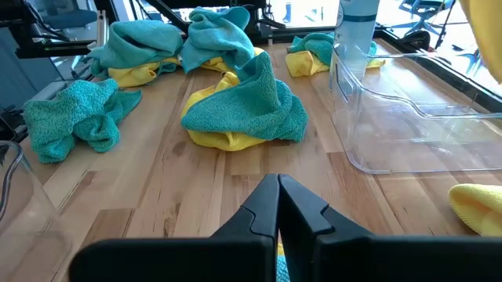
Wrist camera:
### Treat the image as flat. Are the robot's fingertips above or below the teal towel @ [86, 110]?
below

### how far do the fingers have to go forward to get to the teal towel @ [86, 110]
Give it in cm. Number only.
24

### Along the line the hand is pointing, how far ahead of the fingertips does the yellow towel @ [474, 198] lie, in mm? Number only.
102

